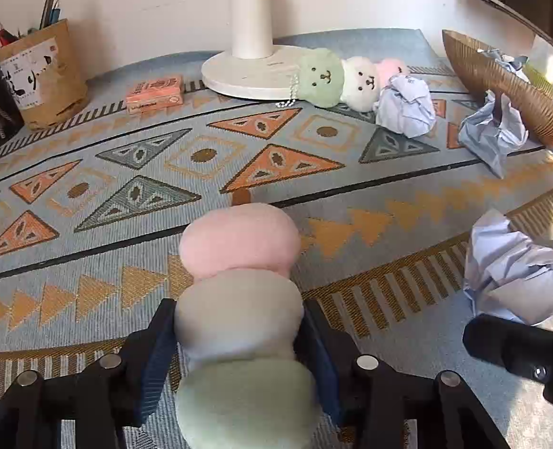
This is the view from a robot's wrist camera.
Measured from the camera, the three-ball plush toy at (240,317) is 4 in away.
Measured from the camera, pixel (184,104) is 10 in away.
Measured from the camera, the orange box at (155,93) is 10 in away.
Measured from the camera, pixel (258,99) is 10 in away.
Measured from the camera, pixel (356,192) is 7 in away.
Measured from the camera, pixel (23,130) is 10 in away.
